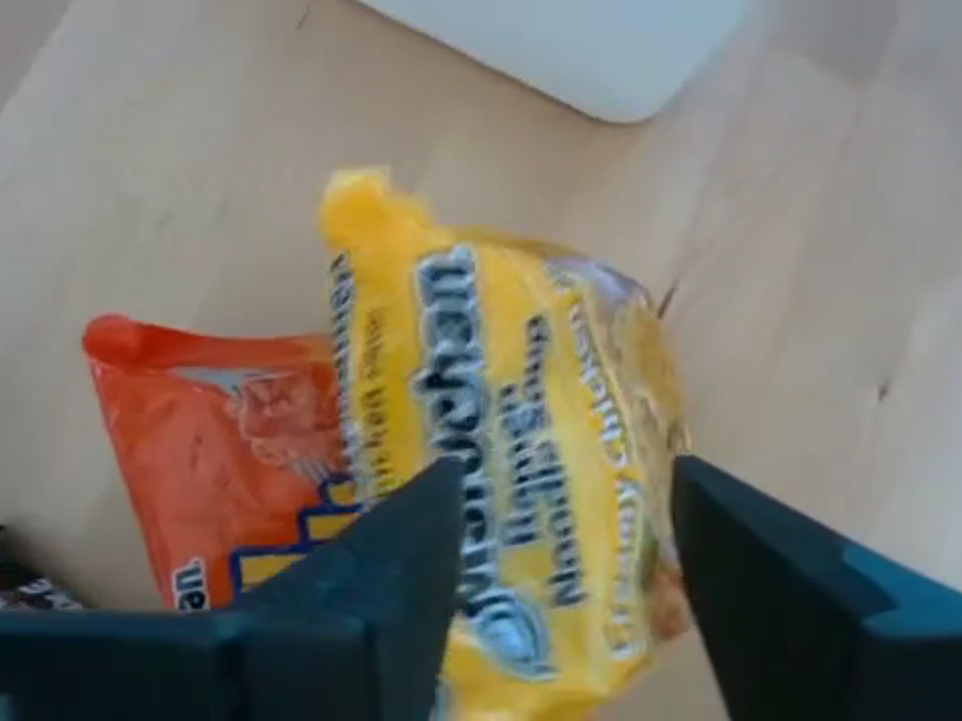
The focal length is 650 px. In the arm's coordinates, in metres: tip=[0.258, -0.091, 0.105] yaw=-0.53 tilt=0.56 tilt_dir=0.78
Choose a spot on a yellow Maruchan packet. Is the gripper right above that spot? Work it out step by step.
Yellow Maruchan packet: pixel (502, 353)
Where the gripper would land: (520, 483)
Gap right in the picture ~ -0.005 m
Gap up in the picture ~ 0.031 m
Picture right, in the arm's axes = (cos(yaw), sin(yaw)) = (cos(-0.53), sin(-0.53)) = (0.863, -0.506)
Picture up, in the arm's axes = (-sin(yaw), cos(yaw)) = (0.506, 0.863)
Move = gap right * picture right + gap up * picture up = -0.005 * (0.863, -0.506) + 0.031 * (0.506, 0.863) = (0.011, 0.029) m
Target = tip + move = (0.258, -0.091) + (0.011, 0.029) = (0.269, -0.062) m
Distance to move = sqrt(0.011**2 + 0.029**2) = 0.031 m
Lined up (within 0.02 m)? 0.031 >= 0.02, so no
